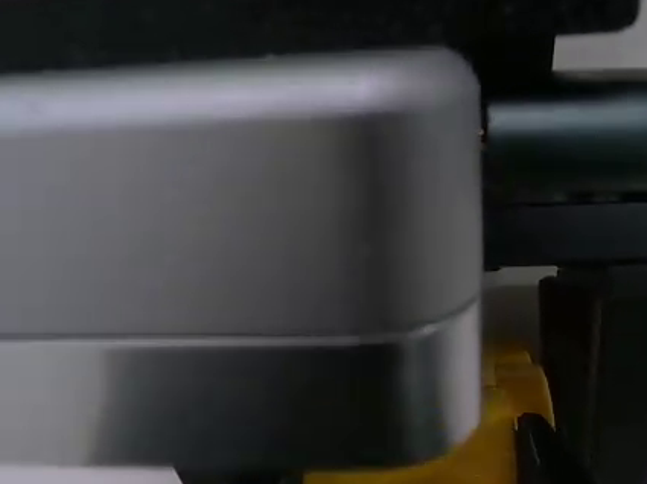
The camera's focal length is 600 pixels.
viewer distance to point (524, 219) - 0.083 metres
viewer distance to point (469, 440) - 0.089 metres
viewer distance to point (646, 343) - 0.079 metres
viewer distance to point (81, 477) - 0.158 metres
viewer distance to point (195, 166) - 0.036 metres
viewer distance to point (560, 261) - 0.081 metres
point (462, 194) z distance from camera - 0.036 metres
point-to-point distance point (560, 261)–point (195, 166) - 0.061 metres
